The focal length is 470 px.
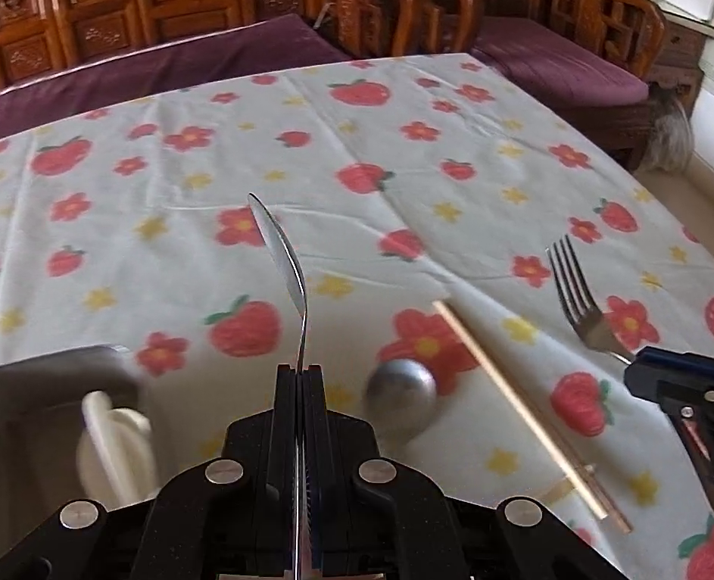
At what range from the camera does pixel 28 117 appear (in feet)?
2.42

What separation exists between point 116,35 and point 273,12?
16.80 inches

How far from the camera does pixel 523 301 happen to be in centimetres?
34.8

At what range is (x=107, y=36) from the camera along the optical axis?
0.94 m

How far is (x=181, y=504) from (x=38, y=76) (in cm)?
128.5

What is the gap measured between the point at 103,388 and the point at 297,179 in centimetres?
26.7

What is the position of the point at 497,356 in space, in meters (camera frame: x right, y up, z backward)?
(0.099, -0.046, -0.313)

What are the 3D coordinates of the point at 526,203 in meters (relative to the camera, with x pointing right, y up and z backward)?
(0.168, 0.082, -0.431)

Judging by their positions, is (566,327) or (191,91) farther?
(191,91)

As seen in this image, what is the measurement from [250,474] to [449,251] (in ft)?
1.05

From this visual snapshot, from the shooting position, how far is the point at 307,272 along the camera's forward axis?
353 millimetres

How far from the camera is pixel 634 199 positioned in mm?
457

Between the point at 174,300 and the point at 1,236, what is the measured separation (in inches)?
8.72

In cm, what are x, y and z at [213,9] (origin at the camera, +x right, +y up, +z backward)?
(-35.5, 73.0, -101.1)

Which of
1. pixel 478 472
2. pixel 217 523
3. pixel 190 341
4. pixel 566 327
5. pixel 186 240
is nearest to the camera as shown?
pixel 217 523

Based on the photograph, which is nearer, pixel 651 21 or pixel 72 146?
pixel 72 146

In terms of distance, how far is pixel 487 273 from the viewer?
365mm

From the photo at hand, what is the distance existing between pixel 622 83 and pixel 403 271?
39.56 inches

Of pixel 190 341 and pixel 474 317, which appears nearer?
pixel 190 341

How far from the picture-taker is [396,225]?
0.40m

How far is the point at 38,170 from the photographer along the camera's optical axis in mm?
429

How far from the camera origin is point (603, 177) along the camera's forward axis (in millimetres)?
480

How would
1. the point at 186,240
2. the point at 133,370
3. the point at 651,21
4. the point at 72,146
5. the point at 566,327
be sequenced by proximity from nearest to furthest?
1. the point at 133,370
2. the point at 566,327
3. the point at 186,240
4. the point at 72,146
5. the point at 651,21
